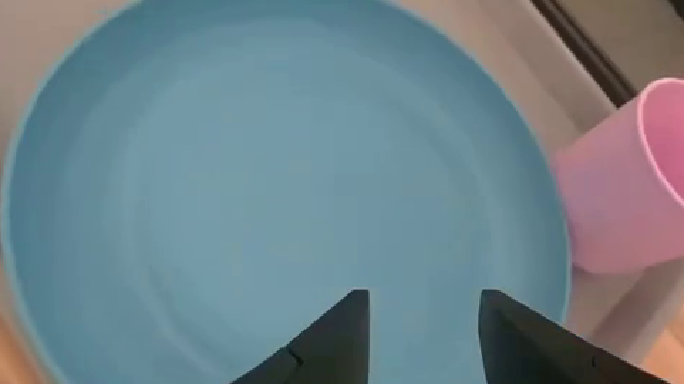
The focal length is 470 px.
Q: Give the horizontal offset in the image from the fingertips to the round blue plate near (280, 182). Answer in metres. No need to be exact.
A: 0.06 metres left.
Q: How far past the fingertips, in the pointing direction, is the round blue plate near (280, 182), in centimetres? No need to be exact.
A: Around 13 centimetres.
